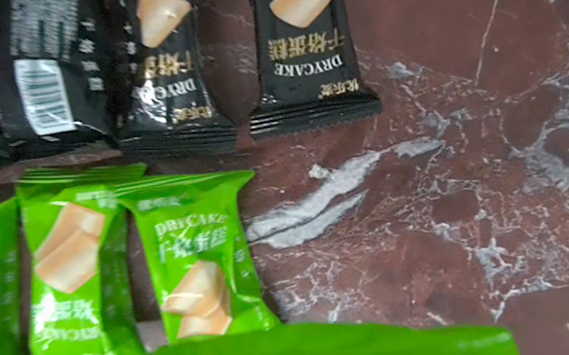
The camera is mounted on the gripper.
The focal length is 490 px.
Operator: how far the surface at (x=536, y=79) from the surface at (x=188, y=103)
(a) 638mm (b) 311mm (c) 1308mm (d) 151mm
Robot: (d) 151mm
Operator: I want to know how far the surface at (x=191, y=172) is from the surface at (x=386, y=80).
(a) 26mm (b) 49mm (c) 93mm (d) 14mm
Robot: (c) 93mm
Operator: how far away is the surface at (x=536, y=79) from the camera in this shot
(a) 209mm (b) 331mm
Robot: (a) 209mm
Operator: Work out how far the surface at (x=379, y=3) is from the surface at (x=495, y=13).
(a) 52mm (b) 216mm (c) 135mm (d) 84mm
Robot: (a) 52mm
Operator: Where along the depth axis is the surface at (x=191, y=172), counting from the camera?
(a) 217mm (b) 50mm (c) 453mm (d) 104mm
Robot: (a) 217mm
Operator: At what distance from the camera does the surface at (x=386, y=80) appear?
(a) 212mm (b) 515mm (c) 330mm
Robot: (a) 212mm
